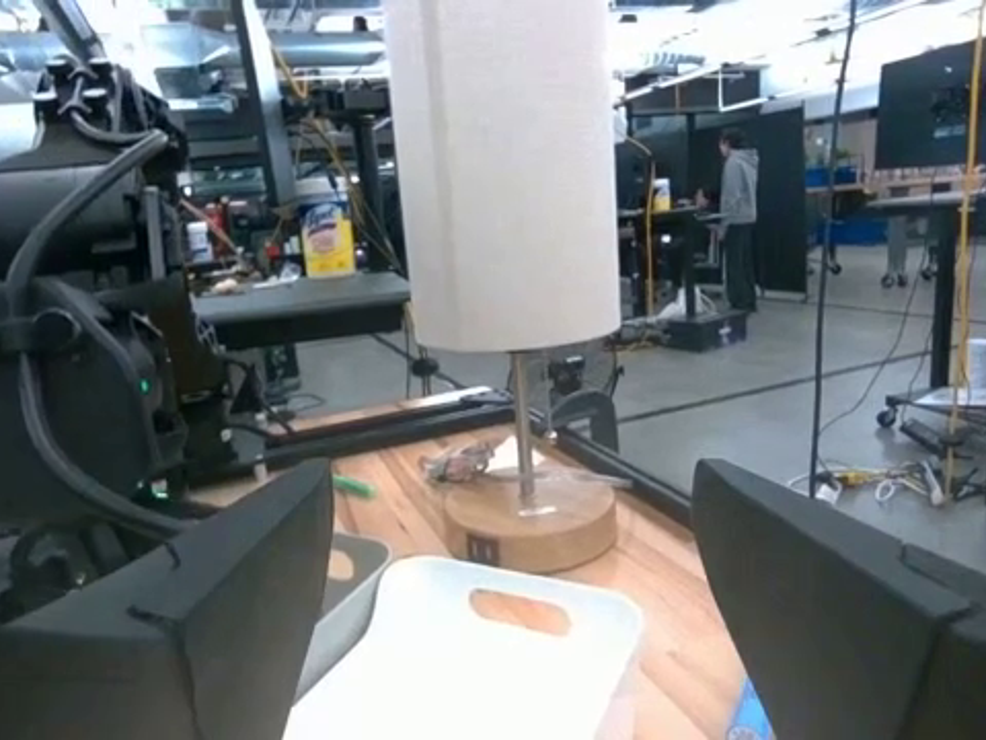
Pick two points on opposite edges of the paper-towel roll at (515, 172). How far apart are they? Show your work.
Physical size ≈ 13.8 cm
Opposite edges: (400, 177), (613, 169)
Apparent size = √((613 - 400)² + (177 - 169)²) = 213 px
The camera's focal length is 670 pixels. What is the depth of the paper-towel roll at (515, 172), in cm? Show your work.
Distance = focal length · physical size / apparent size = 670 · 13.8 / 213 = 43.4 cm
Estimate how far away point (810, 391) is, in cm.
369.1
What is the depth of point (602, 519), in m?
0.503
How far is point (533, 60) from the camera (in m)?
0.390
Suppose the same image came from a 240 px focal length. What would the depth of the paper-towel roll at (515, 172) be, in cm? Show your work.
Distance = focal length · physical size / apparent size = 240 · 13.8 / 213 = 15.5 cm
